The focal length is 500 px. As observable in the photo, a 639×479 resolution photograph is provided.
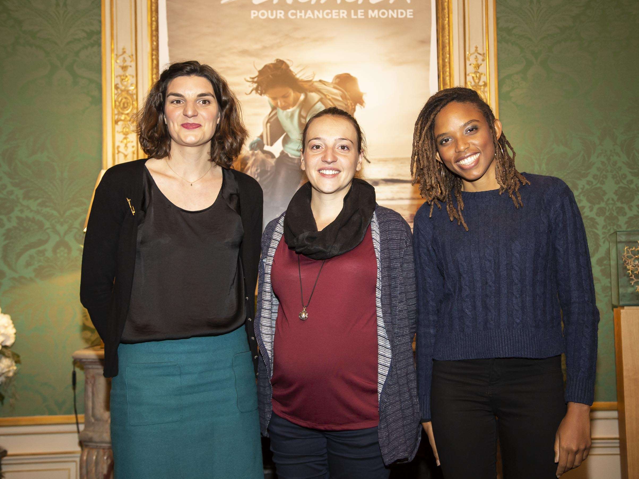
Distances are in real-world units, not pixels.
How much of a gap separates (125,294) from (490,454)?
4.16 ft

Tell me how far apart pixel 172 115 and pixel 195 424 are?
1078 millimetres

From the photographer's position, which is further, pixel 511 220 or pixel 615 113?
pixel 615 113

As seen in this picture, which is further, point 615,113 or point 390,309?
point 615,113

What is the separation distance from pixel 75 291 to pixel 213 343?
5.19 feet

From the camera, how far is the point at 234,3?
114 inches

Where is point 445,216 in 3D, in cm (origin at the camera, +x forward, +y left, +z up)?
(171, -44, 8)

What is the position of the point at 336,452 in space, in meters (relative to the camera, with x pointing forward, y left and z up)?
(1.65, -0.06, -0.71)

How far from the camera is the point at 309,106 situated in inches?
114

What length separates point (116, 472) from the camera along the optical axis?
1657 mm

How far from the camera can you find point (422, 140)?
1824 millimetres

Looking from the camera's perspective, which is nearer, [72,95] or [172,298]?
[172,298]

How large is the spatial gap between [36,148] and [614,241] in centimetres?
311

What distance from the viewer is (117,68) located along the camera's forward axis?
9.38 feet

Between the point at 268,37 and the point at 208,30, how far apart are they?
0.35 m

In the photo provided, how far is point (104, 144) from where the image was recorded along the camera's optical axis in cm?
284

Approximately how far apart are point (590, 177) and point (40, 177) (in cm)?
320

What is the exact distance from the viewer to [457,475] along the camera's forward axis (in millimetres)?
1534

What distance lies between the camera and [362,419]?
161 centimetres

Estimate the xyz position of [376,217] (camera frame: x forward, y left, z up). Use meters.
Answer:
(1.82, -0.21, 0.08)

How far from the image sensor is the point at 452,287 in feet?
5.37
